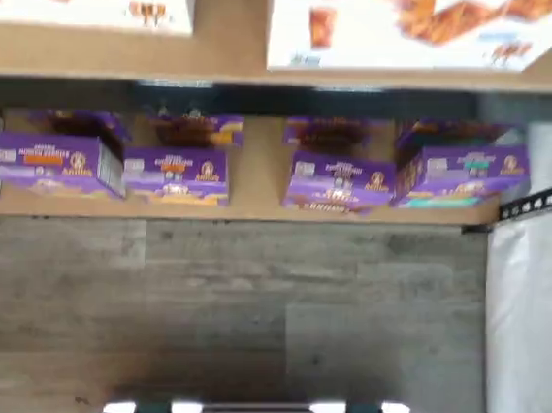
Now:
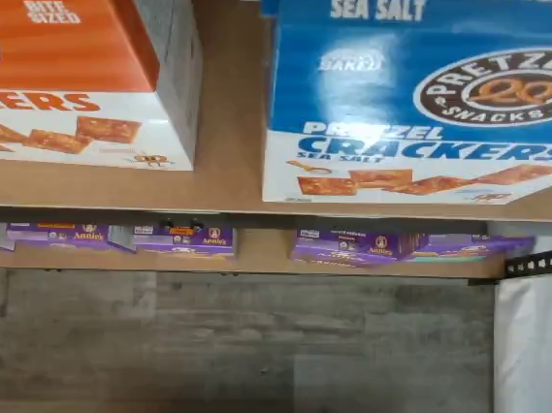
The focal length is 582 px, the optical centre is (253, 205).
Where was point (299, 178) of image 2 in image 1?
[311, 12]
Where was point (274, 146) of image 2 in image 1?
out of view
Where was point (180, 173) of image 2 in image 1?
[179, 39]
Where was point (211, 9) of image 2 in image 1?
out of view
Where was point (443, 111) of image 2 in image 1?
out of view
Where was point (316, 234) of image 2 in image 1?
[311, 170]
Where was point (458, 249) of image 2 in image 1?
[454, 188]
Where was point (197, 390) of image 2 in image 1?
[188, 339]
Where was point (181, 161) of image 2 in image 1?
[180, 12]
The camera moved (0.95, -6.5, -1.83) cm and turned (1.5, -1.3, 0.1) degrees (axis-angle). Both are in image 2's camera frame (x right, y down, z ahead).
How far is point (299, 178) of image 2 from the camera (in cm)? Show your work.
In image 1: (311, 12)
Lens distortion: small
Without the rotation = (311, 12) rotated by (-1.5, 1.3, -0.1) degrees = (324, 28)
Parallax in y = 28 − 178 = -150 px
Pixels from centre = 28 − 205 = -177 px
Depth = (focal length × move down − pixels from centre × move ahead) / parallax = (582 × (-6.5) − (-177) × (-1.83)) / (-150) = (-3783 − 323.91) / (-150) = -4106.91 / (-150) = 27.4 cm
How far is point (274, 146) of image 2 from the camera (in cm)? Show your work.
In image 1: out of view, so can't triangulate
Depth ≈ 22.9 cm
